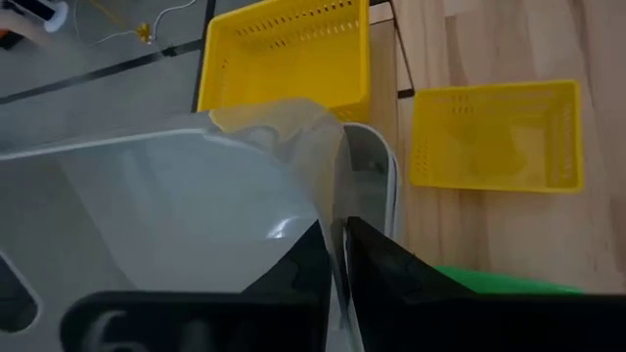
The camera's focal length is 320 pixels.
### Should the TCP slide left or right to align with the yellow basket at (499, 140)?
Right

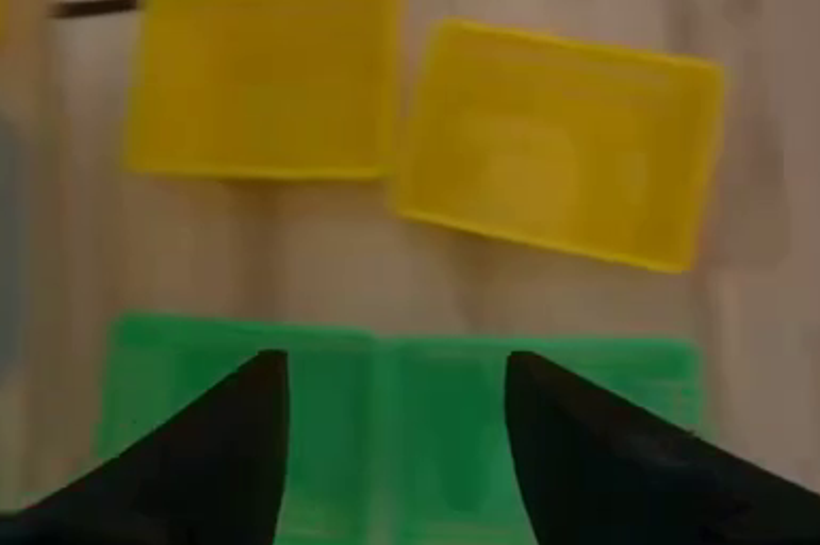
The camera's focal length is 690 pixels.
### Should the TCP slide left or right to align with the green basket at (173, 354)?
Left

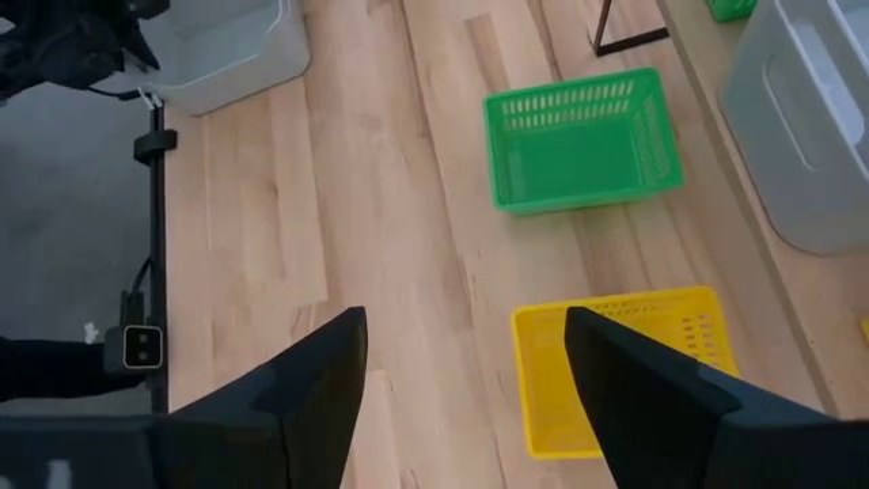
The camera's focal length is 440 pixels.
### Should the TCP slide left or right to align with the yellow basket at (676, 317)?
Right

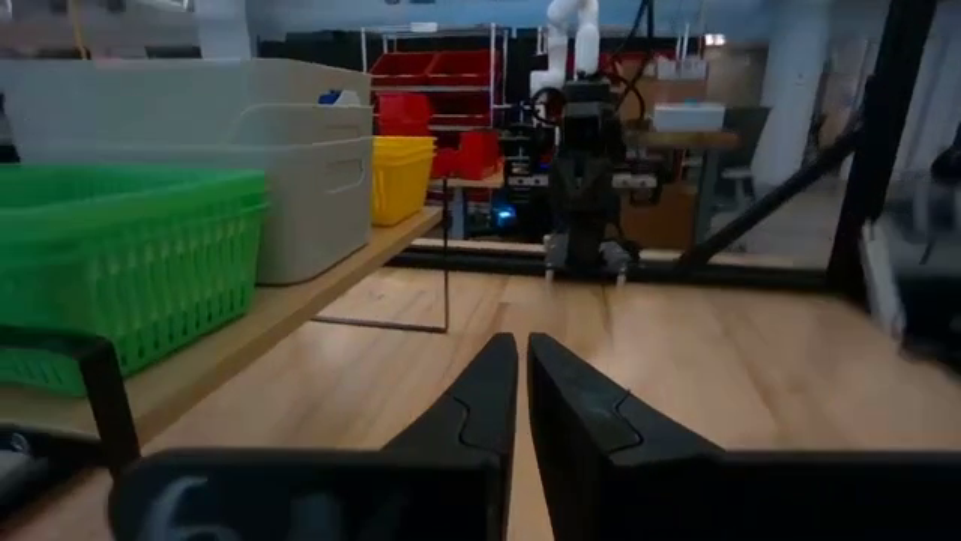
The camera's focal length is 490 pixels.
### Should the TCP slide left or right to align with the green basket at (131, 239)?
Left

